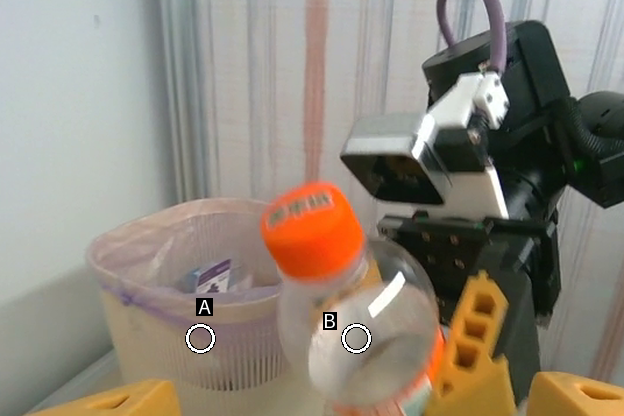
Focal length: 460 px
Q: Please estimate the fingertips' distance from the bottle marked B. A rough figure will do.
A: The fingertips are 6 centimeters from the bottle marked B.
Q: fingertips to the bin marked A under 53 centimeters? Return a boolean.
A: true
